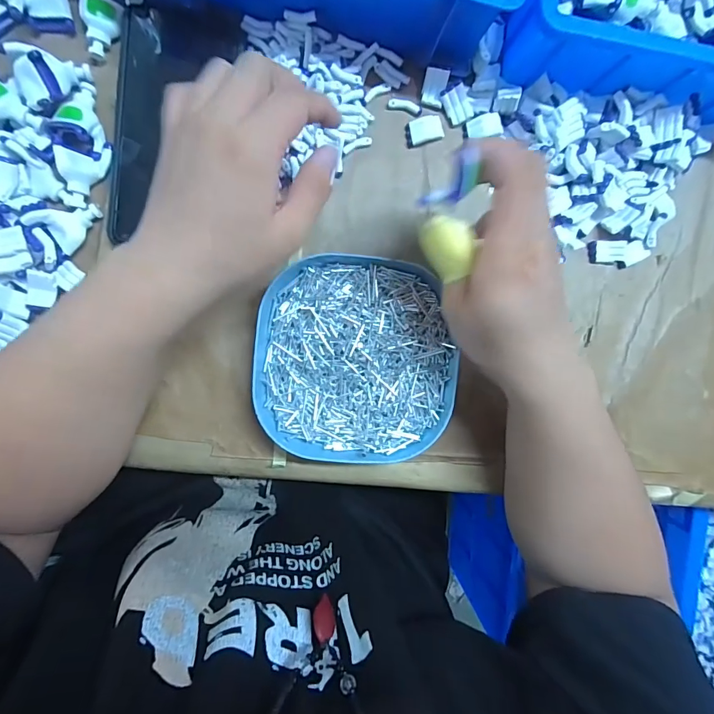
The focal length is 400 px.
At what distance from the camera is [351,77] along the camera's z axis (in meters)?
0.28

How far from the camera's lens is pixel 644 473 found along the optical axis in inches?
13.42

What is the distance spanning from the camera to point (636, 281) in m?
0.33

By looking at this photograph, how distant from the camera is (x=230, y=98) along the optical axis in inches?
7.77

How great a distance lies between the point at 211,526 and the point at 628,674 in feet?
0.94

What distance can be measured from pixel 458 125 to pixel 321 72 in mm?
107

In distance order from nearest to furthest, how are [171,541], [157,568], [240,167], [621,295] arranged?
[240,167] → [157,568] → [171,541] → [621,295]

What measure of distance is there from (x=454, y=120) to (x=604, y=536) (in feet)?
1.03

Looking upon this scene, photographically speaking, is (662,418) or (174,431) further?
(662,418)

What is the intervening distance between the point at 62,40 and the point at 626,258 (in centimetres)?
44.7

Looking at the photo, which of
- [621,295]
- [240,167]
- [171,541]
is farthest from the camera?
[621,295]

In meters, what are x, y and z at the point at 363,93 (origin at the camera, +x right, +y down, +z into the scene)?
(0.005, -0.191, 0.291)

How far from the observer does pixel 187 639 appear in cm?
21.0

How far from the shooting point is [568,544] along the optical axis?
0.29m

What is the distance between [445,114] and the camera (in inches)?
11.89

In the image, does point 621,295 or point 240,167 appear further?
point 621,295

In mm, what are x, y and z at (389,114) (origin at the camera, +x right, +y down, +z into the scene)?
(24, -181, 299)

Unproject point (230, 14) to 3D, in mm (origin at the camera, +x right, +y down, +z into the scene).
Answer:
(-89, -241, 282)

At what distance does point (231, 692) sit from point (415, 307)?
0.24 metres

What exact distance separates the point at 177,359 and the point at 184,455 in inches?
2.81

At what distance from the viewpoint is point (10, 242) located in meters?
0.26

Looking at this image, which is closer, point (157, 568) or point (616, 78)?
point (157, 568)

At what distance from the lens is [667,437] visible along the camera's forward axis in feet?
1.13
